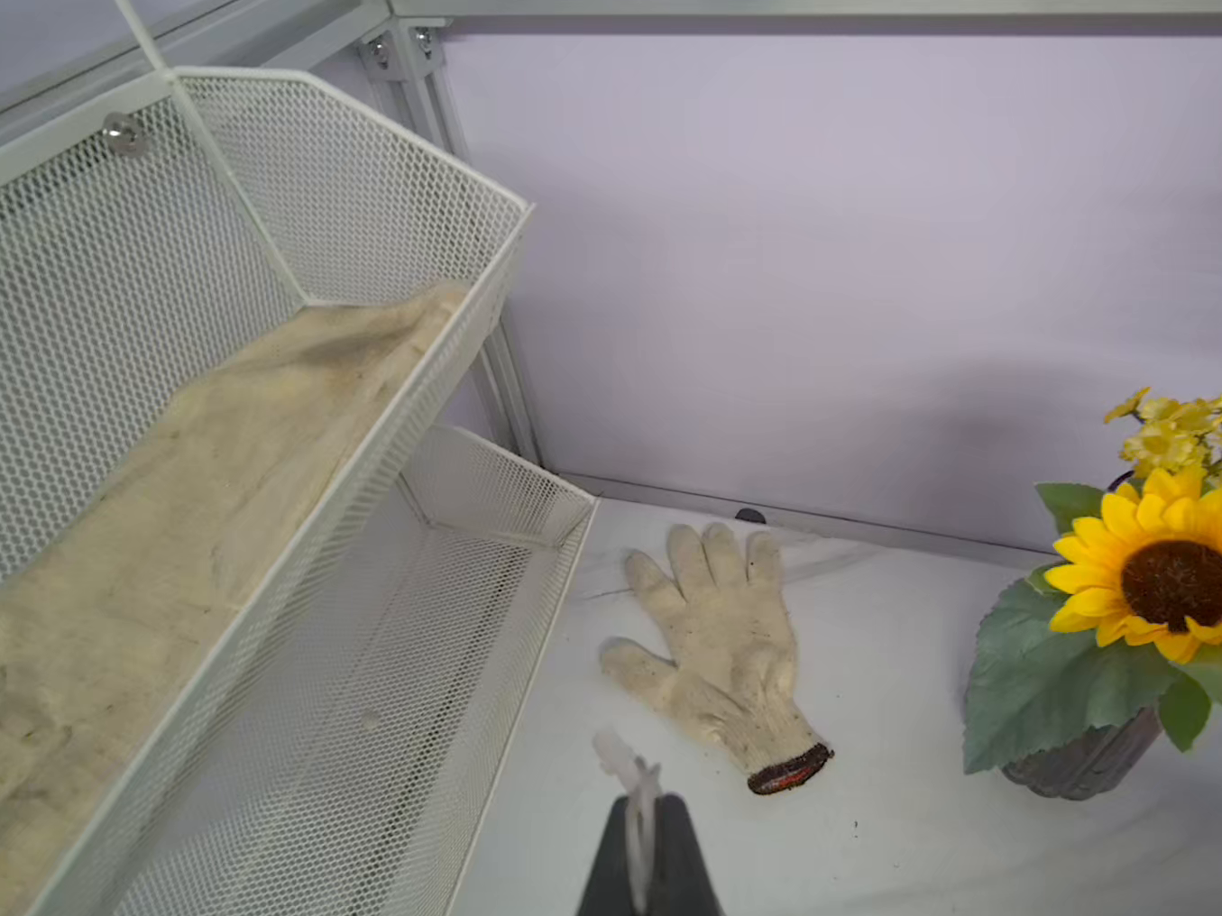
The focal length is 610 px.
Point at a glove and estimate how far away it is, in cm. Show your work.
Pixel: (717, 654)
Opposite edges: (669, 529), (732, 763)
Size in the image = sqrt((732 - 669)**2 + (763 - 529)**2) = 242 px
Actual size ~ 19.2 cm
Depth = focal length * actual size / size in the image = 610 * 19.2 / 242 = 48.4 cm
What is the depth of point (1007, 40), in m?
0.296
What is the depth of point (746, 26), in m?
0.321
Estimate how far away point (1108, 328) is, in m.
0.386
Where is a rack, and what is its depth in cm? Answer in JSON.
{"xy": [365, 190], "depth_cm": 23.4}
